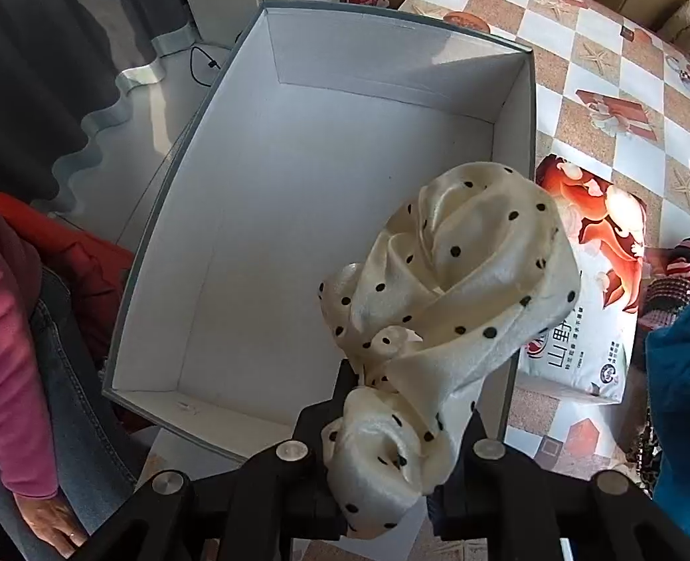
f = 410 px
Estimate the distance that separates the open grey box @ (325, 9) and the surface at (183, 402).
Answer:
Approximately 11.3 inches
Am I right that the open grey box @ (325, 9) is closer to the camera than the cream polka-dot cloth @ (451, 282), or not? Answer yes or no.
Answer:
No
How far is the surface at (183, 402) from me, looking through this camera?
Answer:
Approximately 9.6 inches
